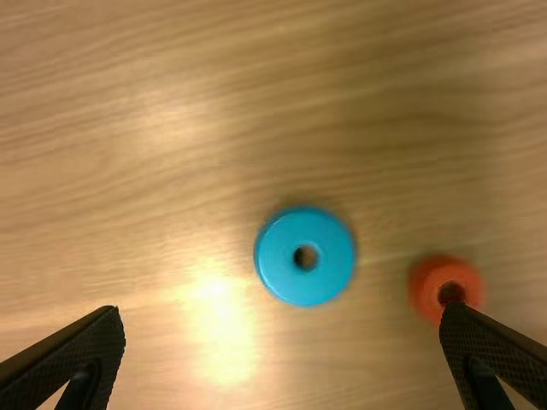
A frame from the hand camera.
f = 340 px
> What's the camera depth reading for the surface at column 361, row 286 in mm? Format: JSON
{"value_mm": 216}
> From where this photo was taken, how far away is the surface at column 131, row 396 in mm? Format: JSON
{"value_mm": 224}
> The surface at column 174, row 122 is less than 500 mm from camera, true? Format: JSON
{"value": true}
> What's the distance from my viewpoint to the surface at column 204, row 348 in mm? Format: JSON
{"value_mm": 221}
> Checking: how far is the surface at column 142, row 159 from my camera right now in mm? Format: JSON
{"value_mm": 215}
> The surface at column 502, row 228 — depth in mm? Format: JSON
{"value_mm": 212}
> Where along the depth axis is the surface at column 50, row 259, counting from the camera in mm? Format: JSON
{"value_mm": 220}
